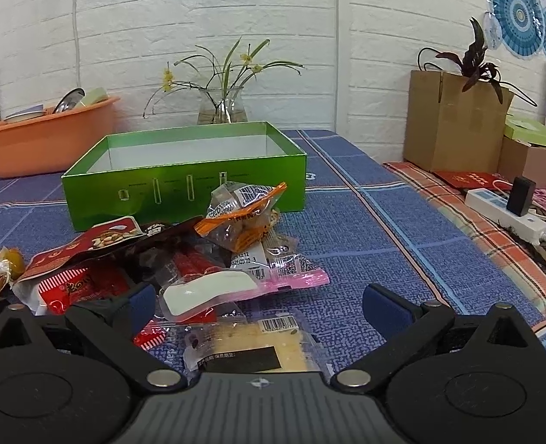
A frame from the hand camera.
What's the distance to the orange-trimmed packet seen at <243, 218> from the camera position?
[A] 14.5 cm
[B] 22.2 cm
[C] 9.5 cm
B
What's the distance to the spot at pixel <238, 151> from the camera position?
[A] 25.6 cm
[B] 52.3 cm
B
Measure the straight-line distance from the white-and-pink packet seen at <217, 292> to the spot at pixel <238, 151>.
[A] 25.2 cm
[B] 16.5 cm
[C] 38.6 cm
C
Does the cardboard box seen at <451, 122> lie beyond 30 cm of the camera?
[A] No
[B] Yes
B
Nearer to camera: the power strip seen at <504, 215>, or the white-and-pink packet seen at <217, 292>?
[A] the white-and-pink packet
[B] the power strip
A
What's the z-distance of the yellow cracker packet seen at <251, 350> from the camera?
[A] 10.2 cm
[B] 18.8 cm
B
